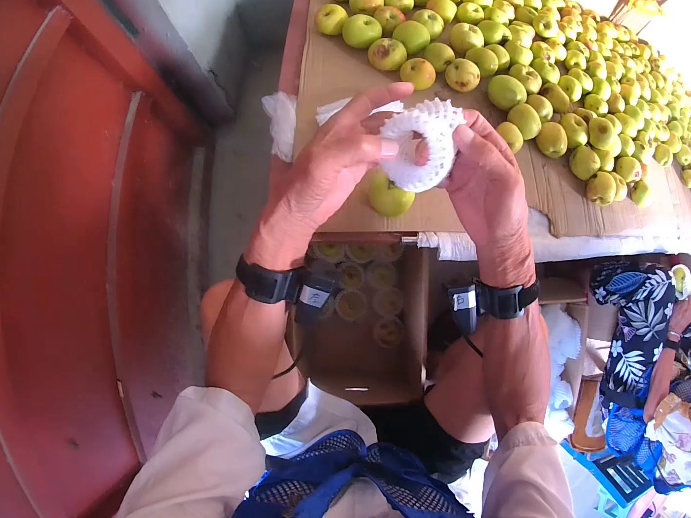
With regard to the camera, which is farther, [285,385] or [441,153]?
[285,385]

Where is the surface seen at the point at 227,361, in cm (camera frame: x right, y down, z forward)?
(-13.2, 11.3, 30.5)

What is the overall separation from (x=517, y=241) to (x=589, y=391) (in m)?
0.73

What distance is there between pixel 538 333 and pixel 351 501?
0.27 metres

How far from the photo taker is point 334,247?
0.75 meters

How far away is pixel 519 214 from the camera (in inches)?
9.17

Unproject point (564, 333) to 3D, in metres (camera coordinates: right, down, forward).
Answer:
(0.531, 0.178, 0.576)

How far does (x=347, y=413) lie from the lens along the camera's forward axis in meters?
0.51

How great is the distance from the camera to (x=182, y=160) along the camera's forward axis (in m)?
0.73

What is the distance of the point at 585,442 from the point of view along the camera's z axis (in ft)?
1.84

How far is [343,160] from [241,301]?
17.2cm

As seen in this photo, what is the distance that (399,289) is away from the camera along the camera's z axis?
2.551ft

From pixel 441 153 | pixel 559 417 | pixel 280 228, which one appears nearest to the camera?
pixel 441 153

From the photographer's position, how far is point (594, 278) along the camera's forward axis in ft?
1.94

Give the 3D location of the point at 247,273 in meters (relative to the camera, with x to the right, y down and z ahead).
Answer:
(-0.096, 0.014, 0.286)

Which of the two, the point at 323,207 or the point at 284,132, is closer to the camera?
the point at 323,207

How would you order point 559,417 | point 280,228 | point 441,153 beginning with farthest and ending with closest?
point 559,417, point 280,228, point 441,153

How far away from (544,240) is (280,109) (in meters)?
0.47

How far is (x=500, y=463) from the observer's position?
0.818 feet

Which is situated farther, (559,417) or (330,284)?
(559,417)

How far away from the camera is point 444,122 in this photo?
218 mm

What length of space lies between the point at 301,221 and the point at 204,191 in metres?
0.67

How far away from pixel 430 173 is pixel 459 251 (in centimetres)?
21.4
